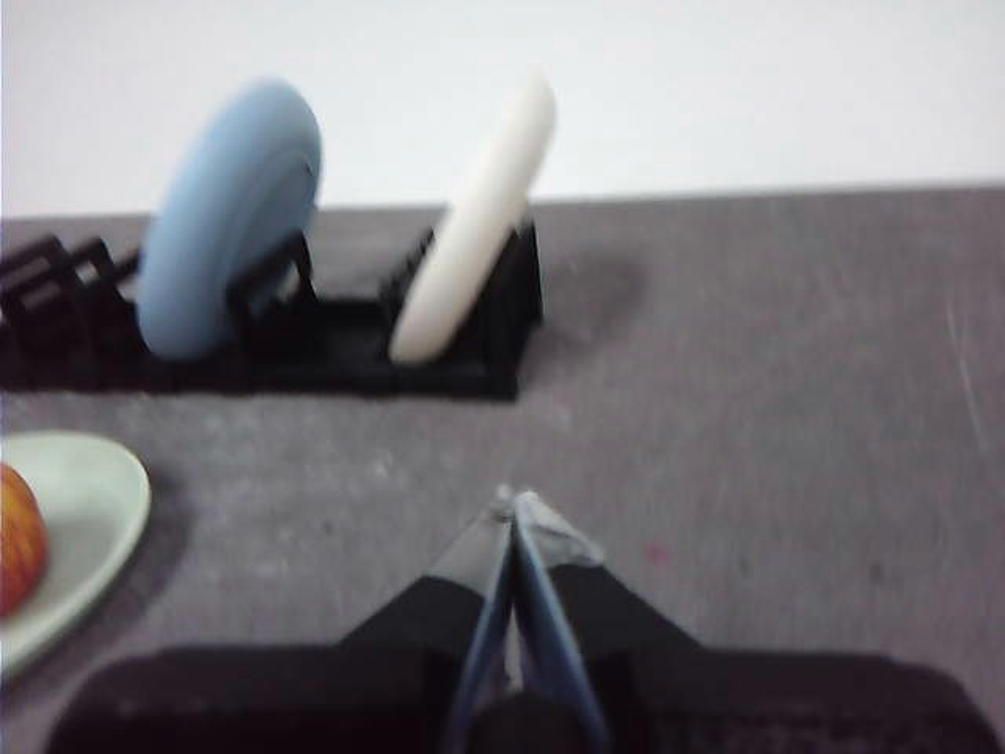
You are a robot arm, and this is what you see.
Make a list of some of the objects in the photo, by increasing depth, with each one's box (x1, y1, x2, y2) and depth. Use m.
- red apple: [0, 463, 47, 617], 0.313 m
- white plate: [389, 75, 556, 364], 0.361 m
- white plate: [0, 430, 151, 680], 0.385 m
- blue plate: [137, 82, 320, 360], 0.404 m
- black dish rack: [0, 223, 542, 399], 0.523 m

